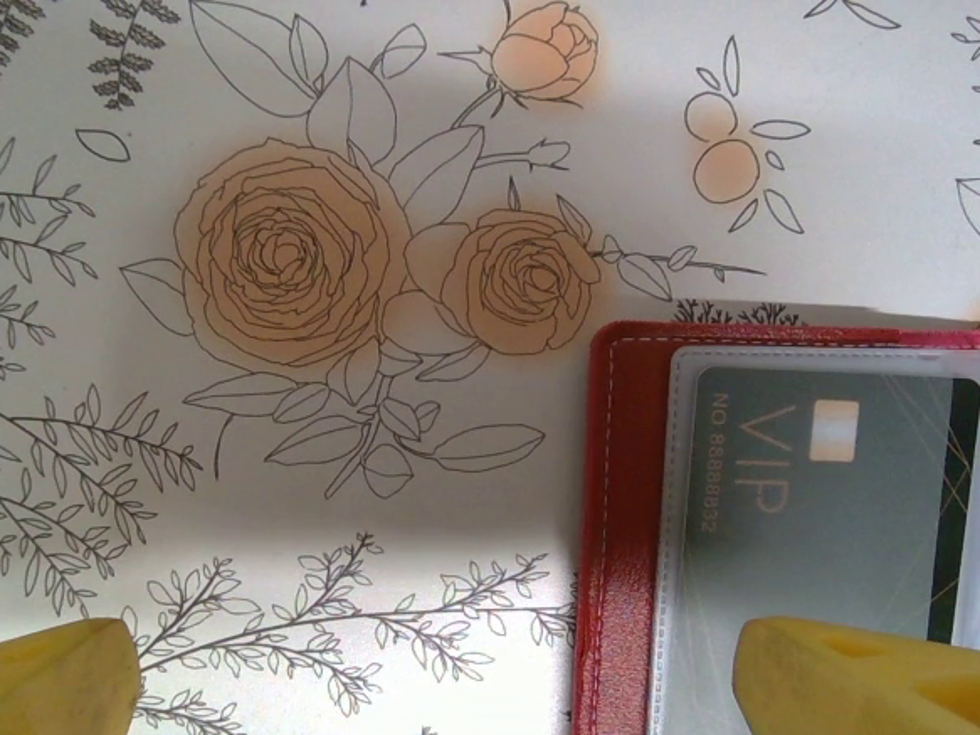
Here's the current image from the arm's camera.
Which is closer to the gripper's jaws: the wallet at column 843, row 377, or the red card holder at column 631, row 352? red card holder
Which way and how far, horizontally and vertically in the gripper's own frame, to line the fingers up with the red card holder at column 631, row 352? 30 mm right, 30 mm up
